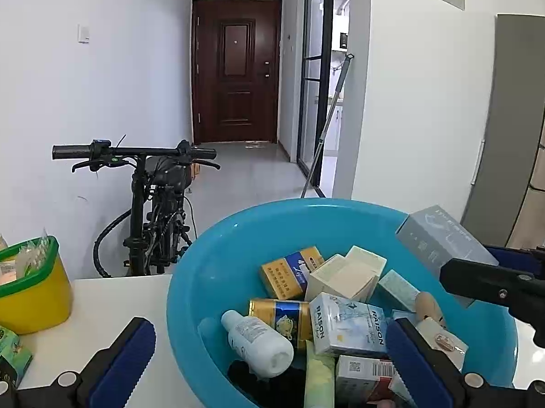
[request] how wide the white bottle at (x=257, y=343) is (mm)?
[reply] Roughly 39 mm.
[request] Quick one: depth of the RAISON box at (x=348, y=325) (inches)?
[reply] Roughly 9.6 in.
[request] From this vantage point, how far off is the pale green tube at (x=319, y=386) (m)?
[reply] Roughly 0.190 m.
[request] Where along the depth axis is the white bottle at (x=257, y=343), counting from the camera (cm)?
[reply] Roughly 21.8 cm.
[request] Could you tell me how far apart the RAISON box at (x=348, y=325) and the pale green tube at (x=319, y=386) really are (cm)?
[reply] Roughly 7.3 cm.
